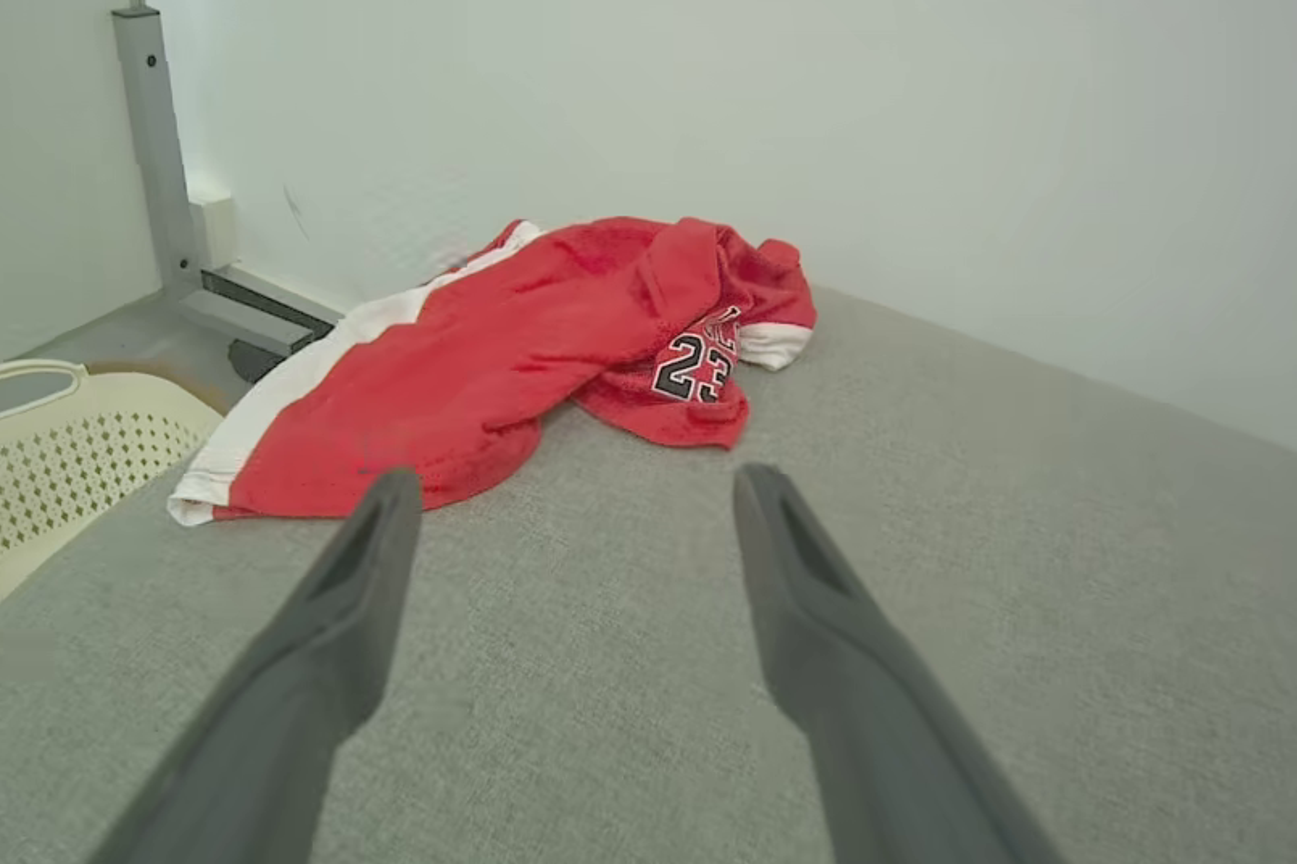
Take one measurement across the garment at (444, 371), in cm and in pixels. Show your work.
Actual span ~ 28.7 cm
Opposite edges: (227, 416), (811, 296)
Apparent span = sqrt((811 - 227)**2 + (416 - 296)**2) = 596 px
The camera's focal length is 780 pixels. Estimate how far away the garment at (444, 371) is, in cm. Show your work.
Distance from the camera = focal length * actual span / apparent span = 780 * 28.7 / 596 = 37.6 cm
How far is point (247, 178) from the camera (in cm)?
91.0
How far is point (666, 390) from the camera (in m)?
0.341
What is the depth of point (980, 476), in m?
0.338
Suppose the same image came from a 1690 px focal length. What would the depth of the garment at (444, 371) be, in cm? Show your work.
Distance from the camera = focal length * actual span / apparent span = 1690 * 28.7 / 596 = 81.4 cm
